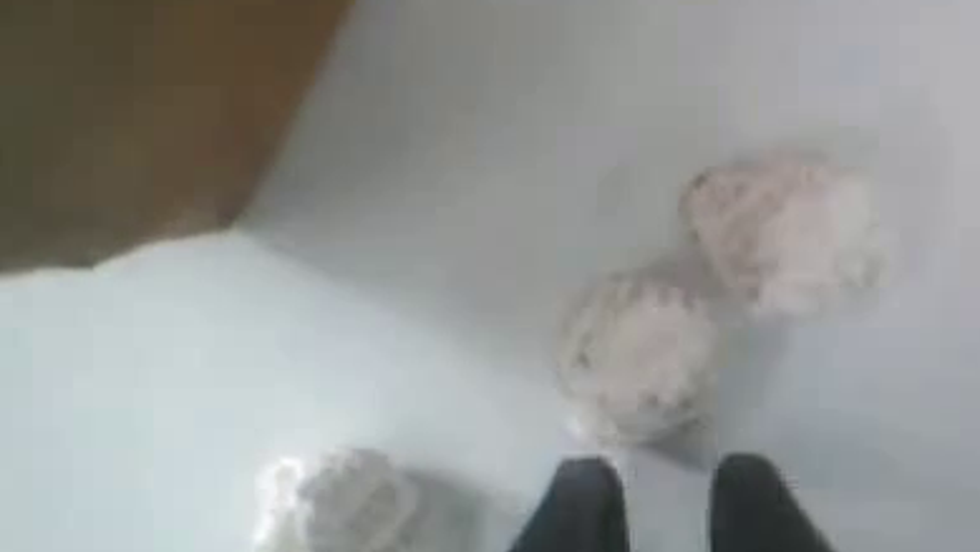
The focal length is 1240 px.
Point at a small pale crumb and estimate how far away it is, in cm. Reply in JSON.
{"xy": [792, 235], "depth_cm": 12.9}
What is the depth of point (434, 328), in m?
0.13
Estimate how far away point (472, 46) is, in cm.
13.0
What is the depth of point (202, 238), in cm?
12.9
